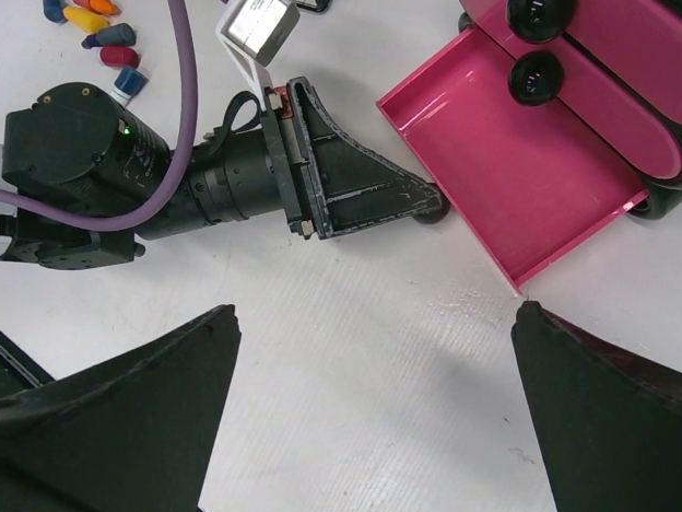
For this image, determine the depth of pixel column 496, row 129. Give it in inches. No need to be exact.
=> About 14 in
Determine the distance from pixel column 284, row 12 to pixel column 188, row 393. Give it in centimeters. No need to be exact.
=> About 25 cm
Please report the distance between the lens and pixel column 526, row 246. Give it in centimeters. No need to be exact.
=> About 32 cm
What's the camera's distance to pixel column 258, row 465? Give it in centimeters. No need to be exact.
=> About 37 cm
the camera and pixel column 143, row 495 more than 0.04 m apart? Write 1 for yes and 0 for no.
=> 1
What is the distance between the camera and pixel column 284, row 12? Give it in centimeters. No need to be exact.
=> About 29 cm
